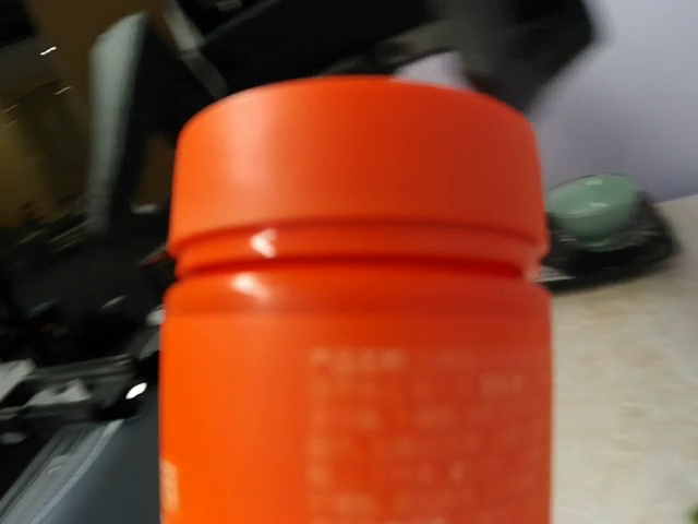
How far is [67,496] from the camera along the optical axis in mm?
590

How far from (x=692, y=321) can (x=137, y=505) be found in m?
0.589

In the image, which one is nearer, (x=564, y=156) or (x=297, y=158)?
(x=297, y=158)

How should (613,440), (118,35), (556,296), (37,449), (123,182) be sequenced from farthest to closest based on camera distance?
1. (37,449)
2. (556,296)
3. (613,440)
4. (118,35)
5. (123,182)

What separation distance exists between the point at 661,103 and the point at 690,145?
0.255ft

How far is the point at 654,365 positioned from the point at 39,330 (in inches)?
135.19

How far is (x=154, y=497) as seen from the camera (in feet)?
1.780

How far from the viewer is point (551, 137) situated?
75.5 cm

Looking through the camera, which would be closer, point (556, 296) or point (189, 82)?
point (189, 82)

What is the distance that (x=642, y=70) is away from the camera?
2.225 feet

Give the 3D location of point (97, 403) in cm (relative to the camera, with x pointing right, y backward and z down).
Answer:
(-34.8, -73.7, 19.9)

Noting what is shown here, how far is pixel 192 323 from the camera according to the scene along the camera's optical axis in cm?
6.1

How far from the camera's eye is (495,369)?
55 mm

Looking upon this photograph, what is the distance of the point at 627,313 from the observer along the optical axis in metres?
0.534

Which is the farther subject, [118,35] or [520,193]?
[118,35]

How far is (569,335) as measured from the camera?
1.780 ft

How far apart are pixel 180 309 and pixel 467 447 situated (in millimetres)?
35

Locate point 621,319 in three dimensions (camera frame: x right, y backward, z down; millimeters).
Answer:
(283, -531, 58)

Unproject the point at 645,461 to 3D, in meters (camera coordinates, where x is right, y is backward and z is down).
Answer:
(0.227, -0.375, 0.149)

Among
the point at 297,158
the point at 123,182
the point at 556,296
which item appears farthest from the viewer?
the point at 556,296

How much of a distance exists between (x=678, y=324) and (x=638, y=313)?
0.046 m

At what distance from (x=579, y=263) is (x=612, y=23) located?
329 millimetres

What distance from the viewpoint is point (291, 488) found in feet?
0.167
